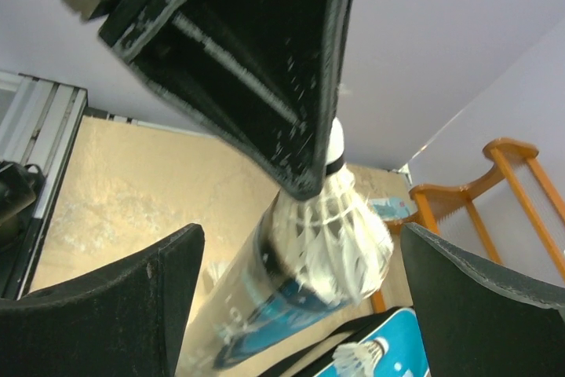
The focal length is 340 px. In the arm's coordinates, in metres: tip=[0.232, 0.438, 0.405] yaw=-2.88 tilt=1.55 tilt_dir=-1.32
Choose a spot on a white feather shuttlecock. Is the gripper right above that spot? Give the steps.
White feather shuttlecock: at (332, 239)
Going straight down, the gripper lands at: (301, 228)
Error right in the image ≈ 0.013 m
Error up in the image ≈ -0.003 m
Image right, in the arm's axes = (cos(yaw), sin(yaw)) = (cos(-2.88), sin(-2.88)) = (-0.966, -0.259)
Image up, in the arm's axes = (-sin(yaw), cos(yaw)) = (0.259, -0.966)
Move = error right × image right + error up × image up = 0.013 × (-0.966, -0.259) + (-0.003) × (0.259, -0.966) = (-0.013, 0.000) m
Target = tip + move = (0.232, 0.438) + (-0.013, 0.000) = (0.219, 0.438) m
Distance to move = √((-0.013)² + 0.000²) = 0.013 m
Lined up (within 0.02 m)? 0.013 < 0.02, so yes
